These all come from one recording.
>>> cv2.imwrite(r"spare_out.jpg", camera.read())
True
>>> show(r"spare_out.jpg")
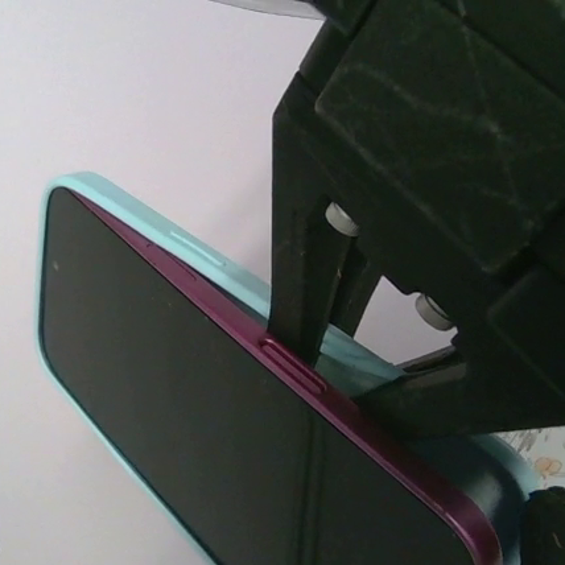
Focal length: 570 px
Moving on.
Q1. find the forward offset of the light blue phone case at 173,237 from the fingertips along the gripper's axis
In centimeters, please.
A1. 6.6 cm

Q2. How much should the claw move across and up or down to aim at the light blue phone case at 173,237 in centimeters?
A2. 2.0 cm left, 2.9 cm up

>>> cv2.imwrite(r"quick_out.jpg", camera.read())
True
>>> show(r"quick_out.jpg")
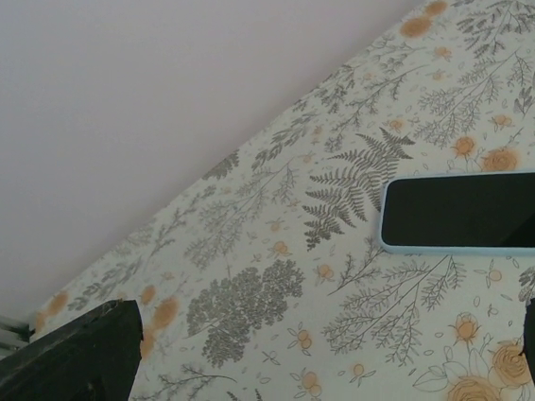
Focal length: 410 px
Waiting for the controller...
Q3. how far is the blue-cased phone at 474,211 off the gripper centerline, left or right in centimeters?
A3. 12.3 cm right

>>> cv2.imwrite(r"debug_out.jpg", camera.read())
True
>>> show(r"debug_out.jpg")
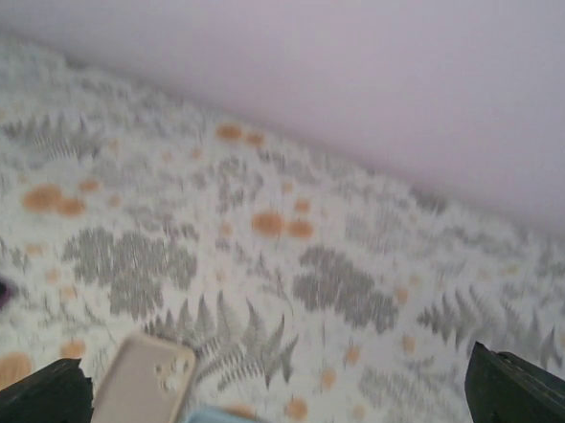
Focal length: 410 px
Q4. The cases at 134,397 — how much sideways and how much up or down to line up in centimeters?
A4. 13.7 cm left, 22.1 cm down

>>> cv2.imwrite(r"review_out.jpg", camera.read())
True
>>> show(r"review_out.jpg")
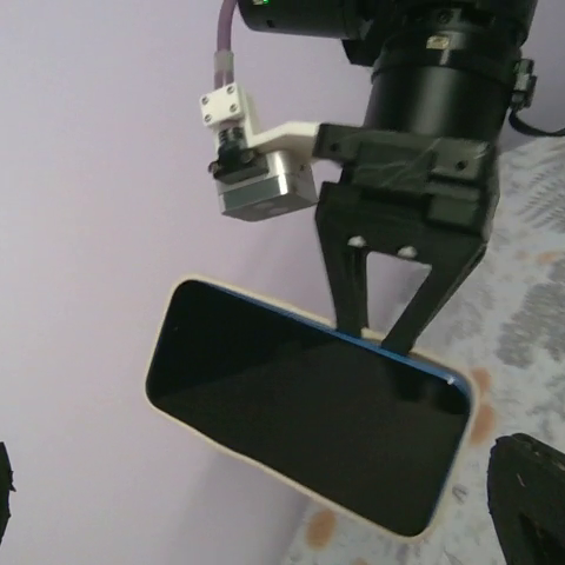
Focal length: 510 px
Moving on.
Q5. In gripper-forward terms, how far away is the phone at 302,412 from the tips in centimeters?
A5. 10.9 cm

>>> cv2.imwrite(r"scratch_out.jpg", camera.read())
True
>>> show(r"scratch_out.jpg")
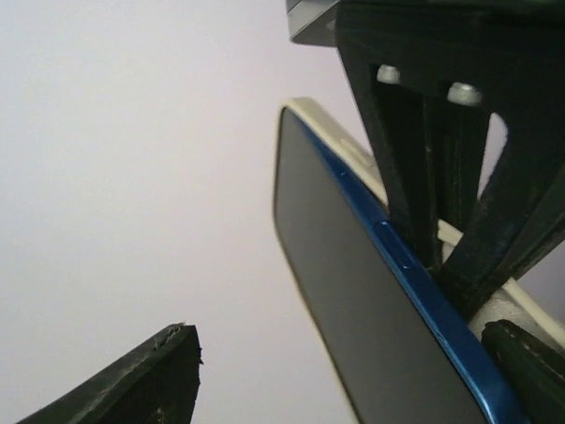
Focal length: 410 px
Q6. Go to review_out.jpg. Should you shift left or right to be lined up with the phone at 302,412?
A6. right

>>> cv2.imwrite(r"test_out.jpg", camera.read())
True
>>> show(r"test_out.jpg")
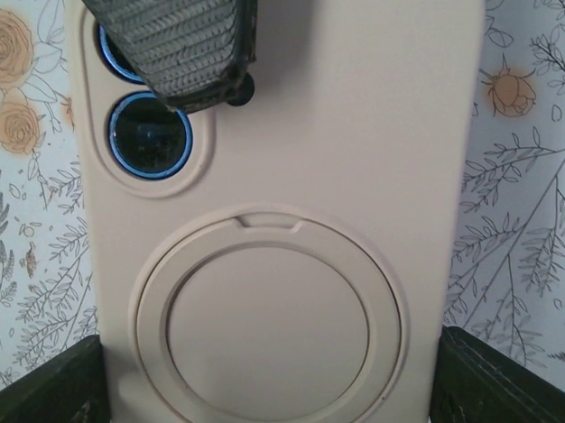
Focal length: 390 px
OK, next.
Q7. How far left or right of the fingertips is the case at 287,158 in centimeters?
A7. 0.2 cm right

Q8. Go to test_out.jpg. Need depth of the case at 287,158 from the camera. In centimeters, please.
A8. 7.4 cm

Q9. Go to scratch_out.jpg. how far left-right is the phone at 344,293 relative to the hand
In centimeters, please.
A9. 0.2 cm right

